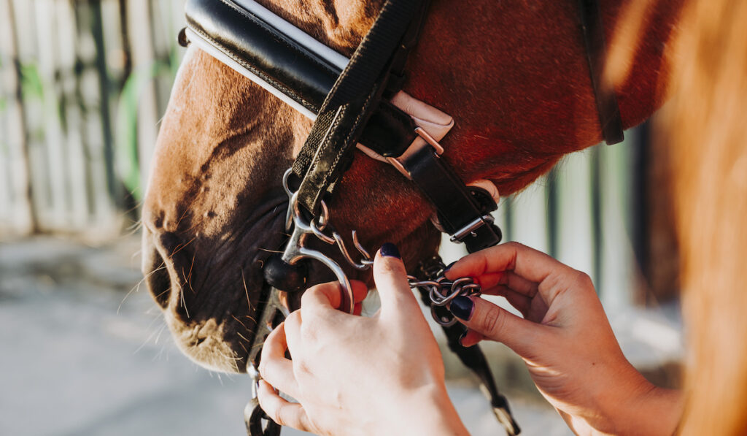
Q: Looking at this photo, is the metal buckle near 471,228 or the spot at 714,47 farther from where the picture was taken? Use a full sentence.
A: Of the metal buckle near 471,228 and the spot at 714,47, the one with the larger depth is the metal buckle near 471,228.
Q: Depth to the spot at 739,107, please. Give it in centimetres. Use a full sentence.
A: The depth of the spot at 739,107 is 34.1 centimetres.
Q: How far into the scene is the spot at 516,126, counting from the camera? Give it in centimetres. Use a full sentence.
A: Measured from the camera, the spot at 516,126 is 47.4 centimetres away.
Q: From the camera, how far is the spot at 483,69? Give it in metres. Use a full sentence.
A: The camera is separated from the spot at 483,69 by 0.455 metres.
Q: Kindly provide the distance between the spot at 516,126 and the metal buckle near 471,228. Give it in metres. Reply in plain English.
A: Straight-line distance, the spot at 516,126 to the metal buckle near 471,228: 0.074 metres.
